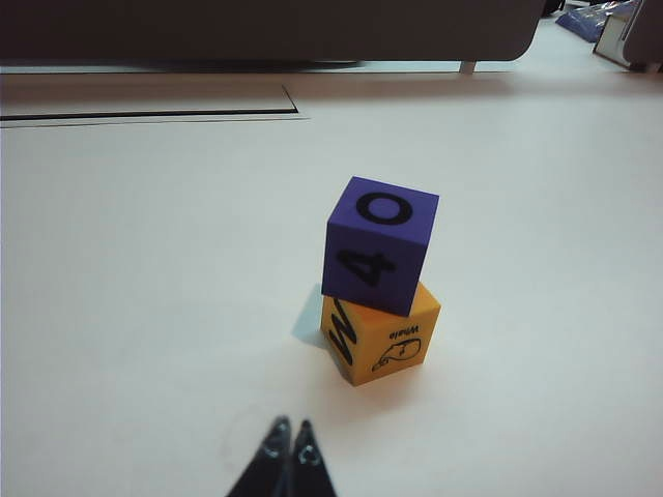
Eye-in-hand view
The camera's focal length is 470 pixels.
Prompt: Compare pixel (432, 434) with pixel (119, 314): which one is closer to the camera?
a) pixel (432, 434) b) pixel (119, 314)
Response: a)

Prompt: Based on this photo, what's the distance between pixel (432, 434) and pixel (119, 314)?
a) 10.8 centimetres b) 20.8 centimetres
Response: b)

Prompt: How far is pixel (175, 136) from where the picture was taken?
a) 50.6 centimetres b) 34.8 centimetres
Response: a)

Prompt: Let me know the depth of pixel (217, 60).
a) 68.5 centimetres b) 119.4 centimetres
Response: a)

